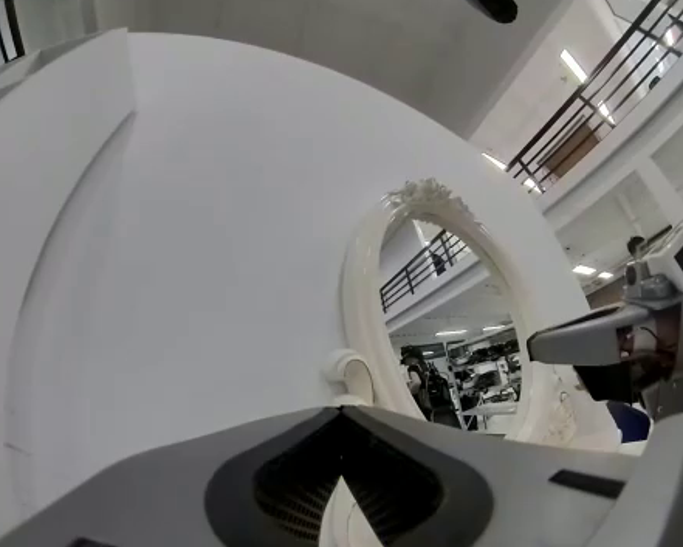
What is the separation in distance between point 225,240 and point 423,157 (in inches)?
32.05

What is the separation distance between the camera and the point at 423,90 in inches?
143.65

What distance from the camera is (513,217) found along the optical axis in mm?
919

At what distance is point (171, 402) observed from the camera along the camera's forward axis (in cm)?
24.7

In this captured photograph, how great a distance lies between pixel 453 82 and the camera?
3483 mm

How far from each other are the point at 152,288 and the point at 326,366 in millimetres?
303

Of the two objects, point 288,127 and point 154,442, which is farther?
point 288,127

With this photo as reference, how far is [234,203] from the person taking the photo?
44.4 cm

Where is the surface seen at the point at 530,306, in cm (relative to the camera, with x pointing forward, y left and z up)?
(54.3, -52.6, -8.5)

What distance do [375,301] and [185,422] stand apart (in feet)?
1.084

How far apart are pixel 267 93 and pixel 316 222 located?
2.222 feet

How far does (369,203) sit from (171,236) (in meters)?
0.444

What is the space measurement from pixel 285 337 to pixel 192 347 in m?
0.140

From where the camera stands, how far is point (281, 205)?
479mm

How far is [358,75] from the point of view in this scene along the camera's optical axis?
11.301 ft

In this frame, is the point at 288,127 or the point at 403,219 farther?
the point at 288,127

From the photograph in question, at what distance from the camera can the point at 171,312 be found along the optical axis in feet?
1.003

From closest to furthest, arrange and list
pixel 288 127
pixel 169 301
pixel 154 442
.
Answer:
1. pixel 154 442
2. pixel 169 301
3. pixel 288 127

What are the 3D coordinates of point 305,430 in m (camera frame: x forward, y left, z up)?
(0.080, 0.014, -0.062)

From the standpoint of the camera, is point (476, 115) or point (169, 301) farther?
point (476, 115)

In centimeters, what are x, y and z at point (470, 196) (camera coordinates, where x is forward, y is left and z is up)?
(83.1, -50.2, 30.8)

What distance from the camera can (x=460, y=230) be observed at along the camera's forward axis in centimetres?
62.6

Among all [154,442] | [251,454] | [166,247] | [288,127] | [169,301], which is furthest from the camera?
[288,127]
